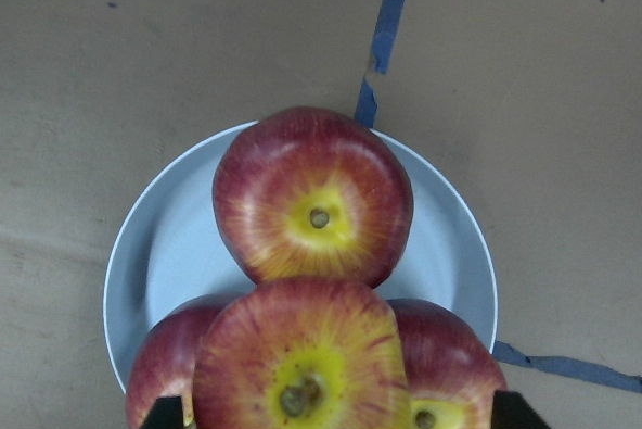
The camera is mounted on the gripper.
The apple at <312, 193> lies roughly 7 centimetres from the fingertips.
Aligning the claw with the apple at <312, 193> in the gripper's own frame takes 1 centimetre left and 7 centimetres up.
